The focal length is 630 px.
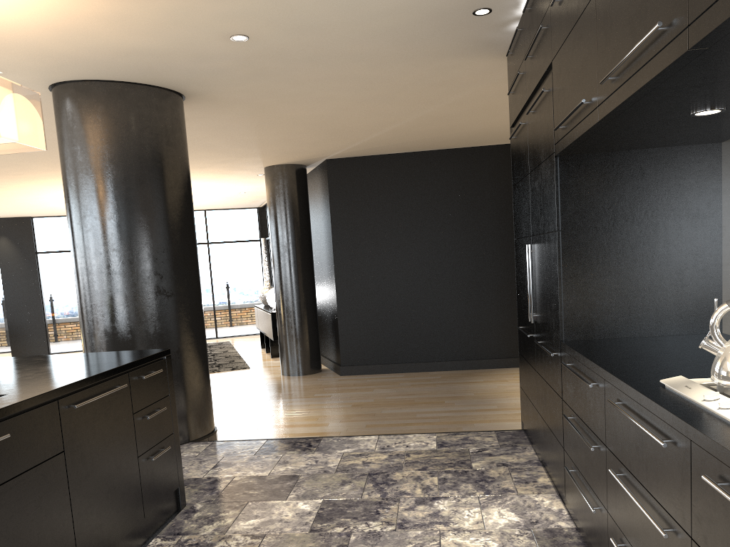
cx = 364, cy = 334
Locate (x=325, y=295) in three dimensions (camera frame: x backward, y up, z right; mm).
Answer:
(-8584, 526, -540)

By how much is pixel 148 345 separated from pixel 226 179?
5.23 metres

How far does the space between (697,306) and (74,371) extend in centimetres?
271

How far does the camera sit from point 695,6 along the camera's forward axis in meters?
1.29

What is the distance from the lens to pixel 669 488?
158 centimetres

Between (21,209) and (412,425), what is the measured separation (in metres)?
8.88

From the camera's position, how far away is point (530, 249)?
11.3 feet

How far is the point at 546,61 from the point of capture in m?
2.82

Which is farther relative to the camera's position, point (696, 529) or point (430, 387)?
point (430, 387)

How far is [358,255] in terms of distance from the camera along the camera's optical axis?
25.9 ft

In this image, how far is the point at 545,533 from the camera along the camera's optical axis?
274 centimetres

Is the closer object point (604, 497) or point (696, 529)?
point (696, 529)

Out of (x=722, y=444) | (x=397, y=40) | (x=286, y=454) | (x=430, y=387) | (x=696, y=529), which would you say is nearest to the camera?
(x=722, y=444)

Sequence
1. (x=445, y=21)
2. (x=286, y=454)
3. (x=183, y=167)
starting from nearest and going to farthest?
(x=445, y=21) → (x=286, y=454) → (x=183, y=167)

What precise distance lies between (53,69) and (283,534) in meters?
3.11

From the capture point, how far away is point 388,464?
3.81 metres

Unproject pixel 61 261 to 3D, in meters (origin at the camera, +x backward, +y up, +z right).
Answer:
(-12.56, 1.45, -6.06)

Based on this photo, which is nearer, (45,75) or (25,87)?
(25,87)

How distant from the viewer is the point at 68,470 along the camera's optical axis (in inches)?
90.9

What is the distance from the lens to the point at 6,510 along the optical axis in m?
1.97

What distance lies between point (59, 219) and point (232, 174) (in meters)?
5.76

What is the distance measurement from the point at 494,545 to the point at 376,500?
0.77 meters

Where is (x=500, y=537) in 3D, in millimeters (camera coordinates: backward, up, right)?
(-2732, -885, 590)
